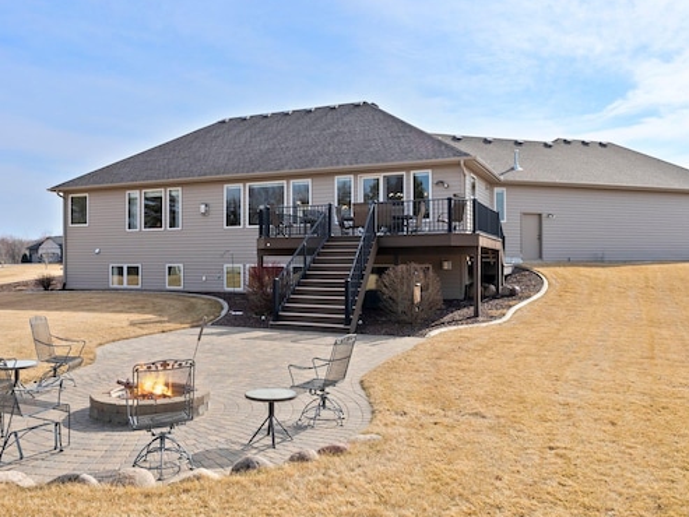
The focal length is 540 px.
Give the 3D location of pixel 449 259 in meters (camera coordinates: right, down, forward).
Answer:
(3.22, 0.02, 16.88)

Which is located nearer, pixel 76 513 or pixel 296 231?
pixel 76 513

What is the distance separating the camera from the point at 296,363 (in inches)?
354

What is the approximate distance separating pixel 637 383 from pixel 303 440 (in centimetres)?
487

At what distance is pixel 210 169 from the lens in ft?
64.7

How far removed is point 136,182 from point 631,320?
55.9 ft

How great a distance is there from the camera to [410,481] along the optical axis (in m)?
4.12

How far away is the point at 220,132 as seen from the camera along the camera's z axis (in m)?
22.8

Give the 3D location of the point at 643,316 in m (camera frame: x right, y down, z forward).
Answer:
(7.57, 1.47, 14.15)

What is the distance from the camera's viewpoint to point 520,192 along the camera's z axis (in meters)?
22.8

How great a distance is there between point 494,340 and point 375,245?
4368 mm

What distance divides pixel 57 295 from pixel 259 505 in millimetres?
18849

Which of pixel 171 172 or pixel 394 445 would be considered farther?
pixel 171 172

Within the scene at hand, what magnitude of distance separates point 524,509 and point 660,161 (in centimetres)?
2855

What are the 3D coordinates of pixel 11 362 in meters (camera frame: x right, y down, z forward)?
(-4.47, 1.40, 6.98)

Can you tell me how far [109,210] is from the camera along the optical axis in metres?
21.3

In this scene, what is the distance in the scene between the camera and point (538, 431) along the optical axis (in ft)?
17.8

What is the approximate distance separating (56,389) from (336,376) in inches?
157

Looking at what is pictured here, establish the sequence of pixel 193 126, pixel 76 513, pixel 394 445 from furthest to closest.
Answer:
pixel 193 126 → pixel 394 445 → pixel 76 513

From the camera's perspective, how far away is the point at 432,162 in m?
16.3

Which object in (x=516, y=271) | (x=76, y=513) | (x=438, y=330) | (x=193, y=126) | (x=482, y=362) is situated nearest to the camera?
(x=76, y=513)

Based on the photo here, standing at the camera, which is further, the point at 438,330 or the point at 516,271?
the point at 516,271

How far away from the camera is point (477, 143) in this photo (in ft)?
86.0
